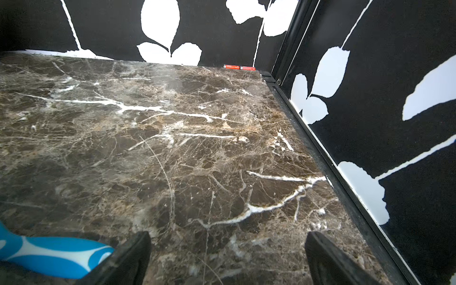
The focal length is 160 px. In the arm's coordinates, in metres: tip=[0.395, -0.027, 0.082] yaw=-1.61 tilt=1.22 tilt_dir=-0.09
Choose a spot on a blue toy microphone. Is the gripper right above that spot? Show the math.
Blue toy microphone: pixel (65, 257)
Where the gripper would land: (215, 261)
Gap right in the picture ≈ -0.116 m
Gap up in the picture ≈ -0.004 m
Picture right, in the arm's axes = (cos(yaw), sin(yaw)) = (cos(-1.61), sin(-1.61)) = (-0.039, -0.999)
Picture up, in the arm's axes = (-sin(yaw), cos(yaw)) = (0.999, -0.039)
Move = gap right · picture right + gap up · picture up = -0.116 · (-0.039, -0.999) + (-0.004) · (0.999, -0.039) = (0.001, 0.116) m
Goal = tip + move = (0.395, -0.027) + (0.001, 0.116) = (0.396, 0.089) m
Length of the move = √(0.001² + 0.116²) = 0.116 m
Lined up (within 0.02 m)? 0.116 ≥ 0.02, so no
